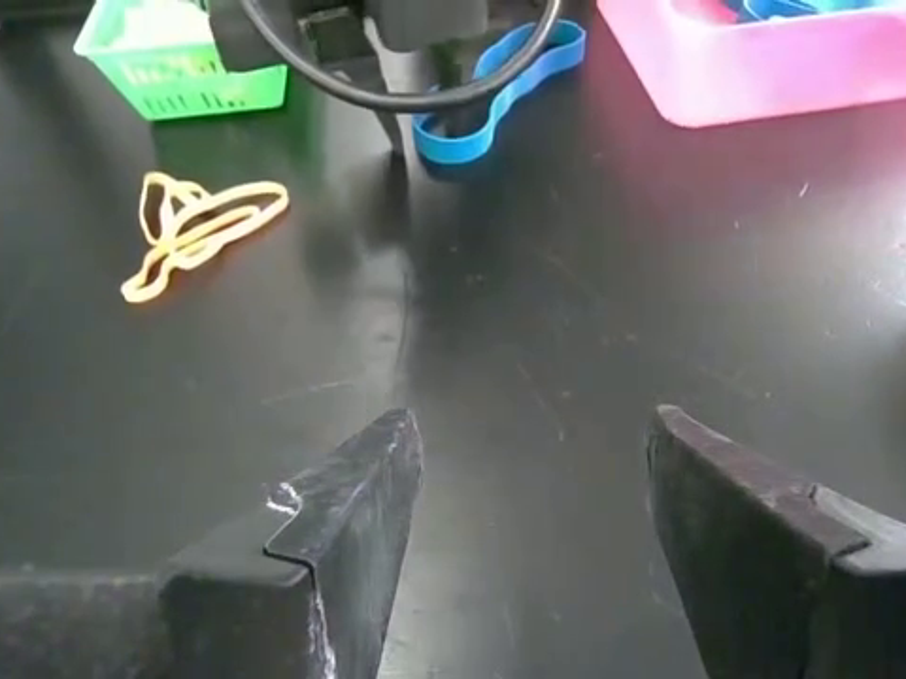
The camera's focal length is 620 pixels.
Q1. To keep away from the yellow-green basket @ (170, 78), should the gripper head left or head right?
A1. right

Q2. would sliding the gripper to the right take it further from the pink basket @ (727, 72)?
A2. no

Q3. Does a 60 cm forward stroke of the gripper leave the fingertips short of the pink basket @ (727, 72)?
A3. no

